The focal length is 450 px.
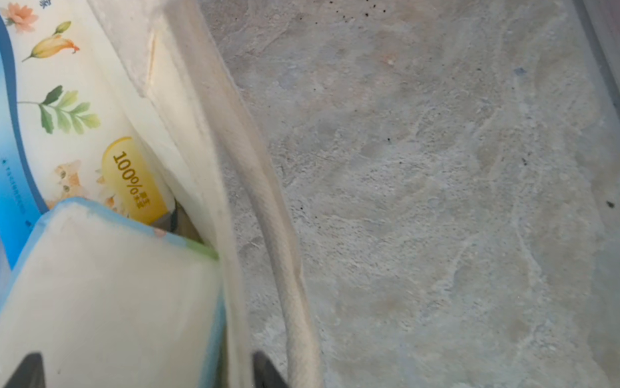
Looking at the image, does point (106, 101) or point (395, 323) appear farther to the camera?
point (395, 323)

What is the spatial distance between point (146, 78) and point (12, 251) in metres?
0.095

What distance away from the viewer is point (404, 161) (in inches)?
15.20

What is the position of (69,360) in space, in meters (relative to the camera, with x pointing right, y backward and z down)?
(-0.057, -0.103, 0.039)

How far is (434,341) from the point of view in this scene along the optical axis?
14.22 inches

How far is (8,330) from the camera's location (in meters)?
0.101

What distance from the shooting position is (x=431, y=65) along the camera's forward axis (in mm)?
406

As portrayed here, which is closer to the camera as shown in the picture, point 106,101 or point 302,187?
point 106,101

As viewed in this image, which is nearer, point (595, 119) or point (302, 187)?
point (302, 187)

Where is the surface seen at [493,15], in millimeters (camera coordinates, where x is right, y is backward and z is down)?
(141, -421, -138)

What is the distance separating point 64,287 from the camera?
0.105 meters

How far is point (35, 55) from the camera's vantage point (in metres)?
0.155

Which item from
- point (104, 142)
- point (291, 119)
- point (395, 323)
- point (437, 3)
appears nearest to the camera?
point (104, 142)

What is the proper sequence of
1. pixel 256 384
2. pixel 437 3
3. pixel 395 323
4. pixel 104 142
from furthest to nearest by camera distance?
pixel 437 3 → pixel 395 323 → pixel 104 142 → pixel 256 384

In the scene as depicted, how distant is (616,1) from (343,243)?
301 mm

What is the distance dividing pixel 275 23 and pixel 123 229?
0.327 metres

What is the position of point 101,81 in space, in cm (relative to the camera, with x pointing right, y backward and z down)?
(-7.9, -15.7, -3.9)

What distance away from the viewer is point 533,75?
411 mm

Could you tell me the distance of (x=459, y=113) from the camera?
1.310ft

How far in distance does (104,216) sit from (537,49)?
0.394 m

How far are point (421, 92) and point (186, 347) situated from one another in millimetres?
330

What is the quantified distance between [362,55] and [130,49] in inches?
12.67

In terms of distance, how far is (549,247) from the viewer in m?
0.383
